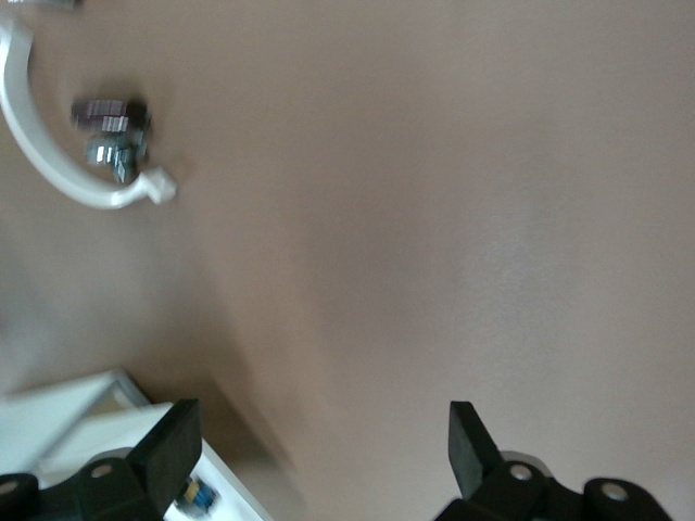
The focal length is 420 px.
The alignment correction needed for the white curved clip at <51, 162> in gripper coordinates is 28.8 centimetres left and 14.2 centimetres up.
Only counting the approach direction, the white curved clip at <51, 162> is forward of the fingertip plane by 26.4 centimetres.
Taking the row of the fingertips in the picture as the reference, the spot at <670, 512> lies below it.
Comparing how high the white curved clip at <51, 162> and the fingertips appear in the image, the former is higher.
